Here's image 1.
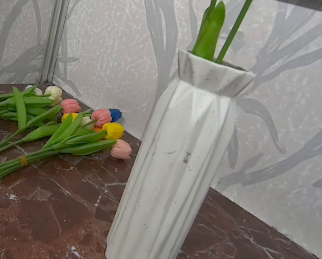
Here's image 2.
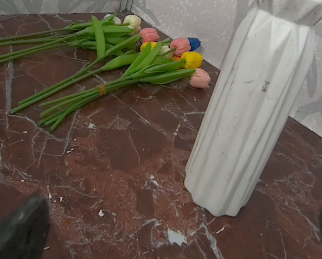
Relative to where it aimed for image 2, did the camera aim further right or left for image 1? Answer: right
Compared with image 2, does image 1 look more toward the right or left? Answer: right
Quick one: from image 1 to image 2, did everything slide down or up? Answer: up
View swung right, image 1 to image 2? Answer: no
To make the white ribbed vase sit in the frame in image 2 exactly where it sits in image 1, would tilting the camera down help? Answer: no
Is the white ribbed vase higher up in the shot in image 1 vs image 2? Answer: no
